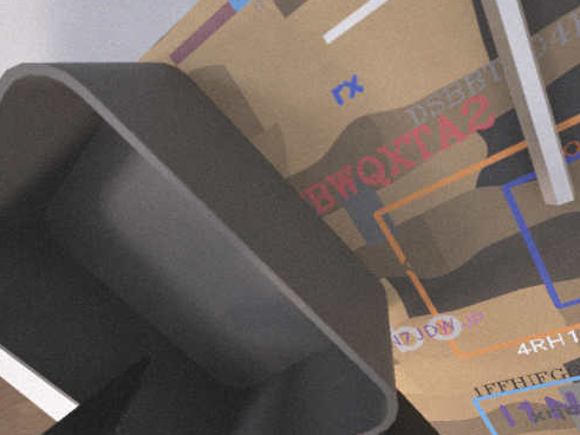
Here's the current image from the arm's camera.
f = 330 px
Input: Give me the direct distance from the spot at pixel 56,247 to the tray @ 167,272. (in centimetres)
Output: Roughly 5.3 centimetres.
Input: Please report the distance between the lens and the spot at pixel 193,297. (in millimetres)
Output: Roughly 149 millimetres.
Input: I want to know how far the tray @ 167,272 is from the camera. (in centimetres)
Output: Roughly 14.6 centimetres.
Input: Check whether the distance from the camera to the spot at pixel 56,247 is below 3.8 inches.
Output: Nope.
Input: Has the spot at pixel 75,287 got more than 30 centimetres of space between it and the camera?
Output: Nope.
